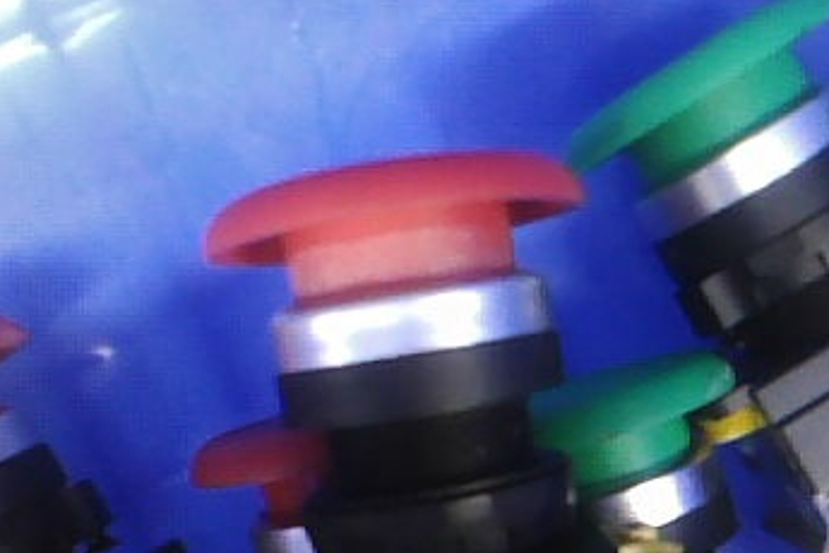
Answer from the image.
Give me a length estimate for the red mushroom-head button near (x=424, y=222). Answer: I'd guess 0.037 m.
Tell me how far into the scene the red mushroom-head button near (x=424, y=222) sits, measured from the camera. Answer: I'd say 0.109 m.
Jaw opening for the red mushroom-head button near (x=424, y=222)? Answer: Around 0.012 m, I'd say.
